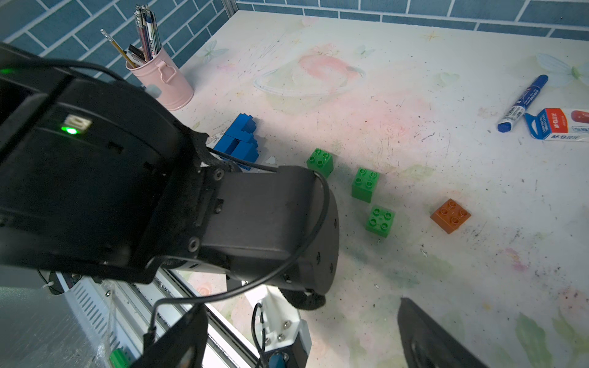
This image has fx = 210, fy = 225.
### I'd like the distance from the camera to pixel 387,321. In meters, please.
0.260

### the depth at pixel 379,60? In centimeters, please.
46.5

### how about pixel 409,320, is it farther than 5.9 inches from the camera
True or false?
false

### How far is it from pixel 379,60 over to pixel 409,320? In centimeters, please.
51.7

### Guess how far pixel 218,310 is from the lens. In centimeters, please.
31.3

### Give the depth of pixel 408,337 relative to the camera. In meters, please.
0.084

